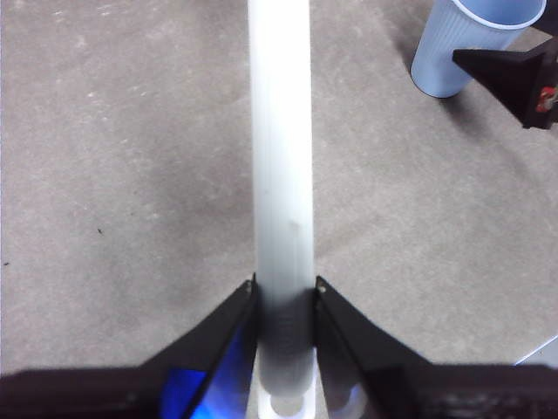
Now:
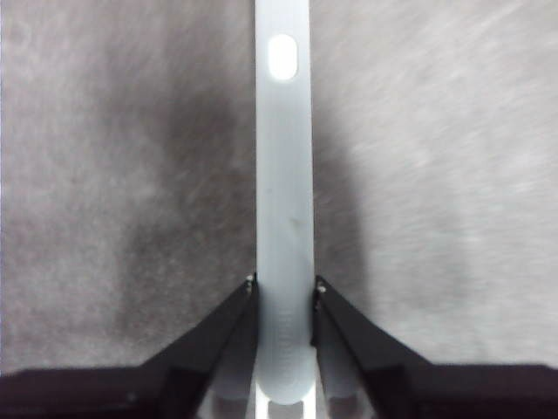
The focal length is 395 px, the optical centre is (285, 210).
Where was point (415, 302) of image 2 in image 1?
[340, 205]
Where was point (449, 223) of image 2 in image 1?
[345, 167]
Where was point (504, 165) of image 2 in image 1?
[364, 133]
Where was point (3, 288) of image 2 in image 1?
[170, 251]
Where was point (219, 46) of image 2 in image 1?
[217, 129]
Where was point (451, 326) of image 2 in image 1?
[360, 209]
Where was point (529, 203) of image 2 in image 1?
[382, 146]
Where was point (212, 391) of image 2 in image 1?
on the gripper
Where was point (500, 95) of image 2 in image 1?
[352, 102]
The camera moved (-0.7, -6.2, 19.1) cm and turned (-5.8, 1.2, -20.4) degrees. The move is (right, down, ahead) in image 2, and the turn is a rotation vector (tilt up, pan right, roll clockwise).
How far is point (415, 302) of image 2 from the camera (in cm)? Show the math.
Same point in image 1: (340, 205)
Lens distortion: small
Without the rotation = (340, 205) rotated by (5.8, -1.2, 20.4) degrees = (337, 184)
Shift in y = 184 - 302 = -118 px
Pixels from centre = 184 - 210 = -26 px
Depth = (focal length * move down - pixels from centre * move ahead) / shift = (395 * (-6.2) - (-26) * 19.1) / (-118) = (-2449 - (-496.6)) / (-118) = -1952.4 / (-118) = 16.5 cm
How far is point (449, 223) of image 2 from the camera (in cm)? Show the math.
Same point in image 1: (345, 167)
Lens distortion: small
Without the rotation = (345, 167) rotated by (5.8, -1.2, 20.4) degrees = (356, 150)
Shift in x = 356 - 449 = -93 px
Pixels from centre = 356 - 285 = 71 px
Depth = (focal length * move right - pixels from centre * move ahead) / shift = (395 * (-0.7) - 71 * 19.1) / (-93) = (-276.5 - 1356.1) / (-93) = -1632.6 / (-93) = 17.6 cm
